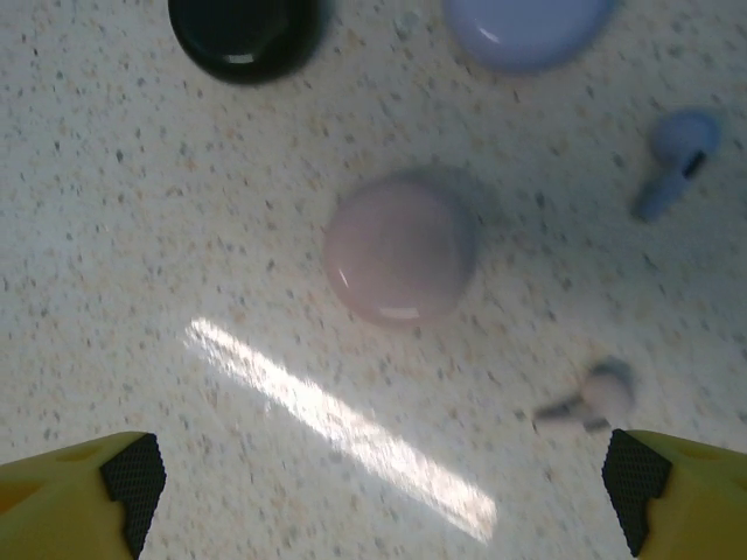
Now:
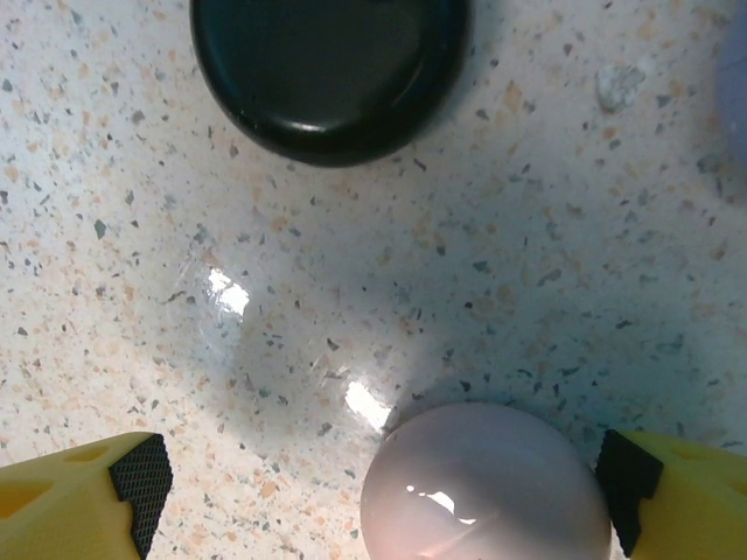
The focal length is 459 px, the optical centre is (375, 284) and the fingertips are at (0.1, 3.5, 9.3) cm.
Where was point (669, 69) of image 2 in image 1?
[429, 11]
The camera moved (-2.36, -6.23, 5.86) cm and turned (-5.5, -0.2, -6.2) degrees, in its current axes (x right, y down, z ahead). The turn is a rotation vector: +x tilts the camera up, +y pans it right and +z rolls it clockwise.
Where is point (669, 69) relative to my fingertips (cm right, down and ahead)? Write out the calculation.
Match in image 1: (429, 11)
Lens distortion: small
Corrected for the turn = (429, 11) rotated by (5.5, 0.2, 6.2) degrees = (468, -44)
Parallax in x = 468 - 669 = -201 px
Pixels from centre = 468 - 375 = 93 px
Depth = (focal length * move right - pixels from centre * move ahead) / parallax = (459 * (-2.36) - 93 * 5.86) / (-201) = (-1083.24 - 544.98) / (-201) = -1628.22 / (-201) = 8.1 cm
Right of the camera = (x - centre x) * depth / focal length = (669 - 375) * 8.1 / 459 = 5.2 cm
Down from the camera = (y - centre y) * depth / focal length = (69 - 284) * 8.1 / 459 = -3.8 cm
Offset = (right, down, depth) - fingertips = (5.2, -3.8, 8.1) - (0.1, 3.5, 9.3) = (5.1, -7.3, -1.2) cm
Is that point where the fingertips would close? no
